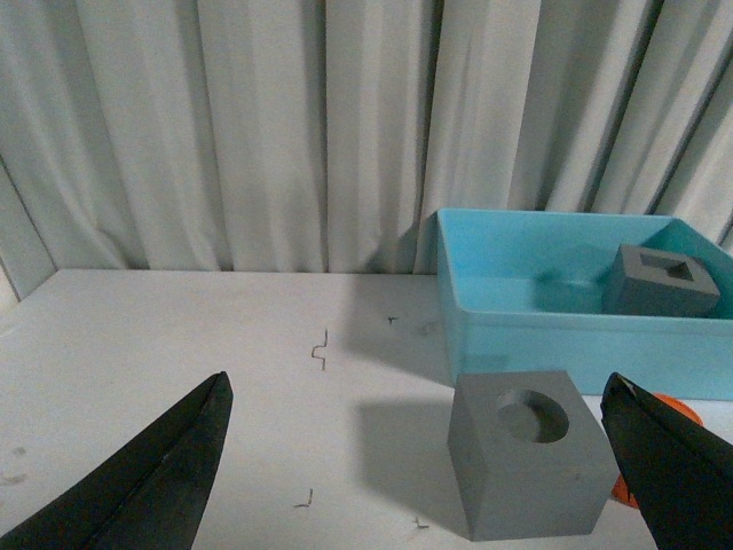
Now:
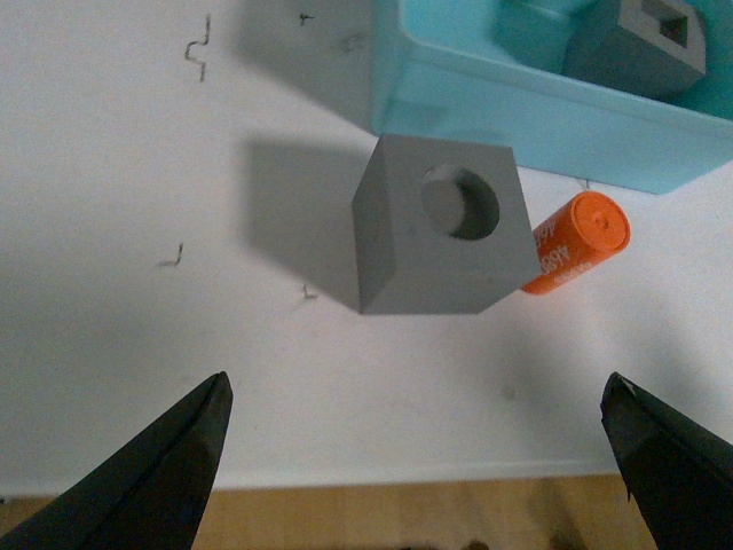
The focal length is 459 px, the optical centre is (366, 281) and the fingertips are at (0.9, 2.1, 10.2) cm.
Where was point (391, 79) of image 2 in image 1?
[460, 342]
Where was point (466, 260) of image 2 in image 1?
[549, 459]
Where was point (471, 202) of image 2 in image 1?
[544, 417]
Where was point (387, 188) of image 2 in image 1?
[468, 411]
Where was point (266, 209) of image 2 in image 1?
[377, 454]
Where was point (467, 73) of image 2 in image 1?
[517, 326]
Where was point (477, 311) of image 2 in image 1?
[584, 531]
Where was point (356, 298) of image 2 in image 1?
[465, 525]
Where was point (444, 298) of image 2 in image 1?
[544, 508]
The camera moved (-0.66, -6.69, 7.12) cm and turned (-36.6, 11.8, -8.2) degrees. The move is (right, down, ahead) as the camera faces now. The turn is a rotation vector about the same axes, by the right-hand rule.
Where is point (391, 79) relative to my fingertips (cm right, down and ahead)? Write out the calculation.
In image 1: (460, 342)
Lens distortion: small
Corrected for the turn = (460, 342) rotated by (36.6, -11.8, 8.2) degrees = (379, 36)
Parallax in y = 36 - 79 = -43 px
Pixels from centre = 36 - 281 = -245 px
Depth = (focal length * move down - pixels from centre * move ahead) / parallax = (459 * (-6.69) - (-245) * 7.12) / (-43) = (-3070.71 - (-1744.4)) / (-43) = -1326.31 / (-43) = 30.8 cm
Right of the camera = (x - centre x) * depth / focal length = (391 - 366) * 30.8 / 459 = 1.7 cm
Down from the camera = (y - centre y) * depth / focal length = (79 - 281) * 30.8 / 459 = -13.6 cm
From the fingertips = (right, down, depth) - fingertips = (1.7, -13.6, 30.8) - (0.9, 2.1, 10.2) = (0.8, -15.7, 20.6) cm
Is that point where the fingertips would close? no
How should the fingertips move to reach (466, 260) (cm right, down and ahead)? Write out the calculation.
In image 1: (549, 459)
Lens distortion: small
Corrected for the turn = (549, 459) rotated by (36.6, -11.8, 8.2) degrees = (435, 169)
Parallax in y = 169 - 260 = -91 px
Pixels from centre = 169 - 281 = -112 px
Depth = (focal length * move down - pixels from centre * move ahead) / parallax = (459 * (-6.69) - (-112) * 7.12) / (-91) = (-3070.71 - (-797.44)) / (-91) = -2273.27 / (-91) = 25.0 cm
Right of the camera = (x - centre x) * depth / focal length = (466 - 366) * 25.0 / 459 = 5.4 cm
Down from the camera = (y - centre y) * depth / focal length = (260 - 281) * 25.0 / 459 = -1.1 cm
From the fingertips = (right, down, depth) - fingertips = (5.4, -1.1, 25.0) - (0.9, 2.1, 10.2) = (4.5, -3.2, 14.8) cm
Is that point where the fingertips would close? no
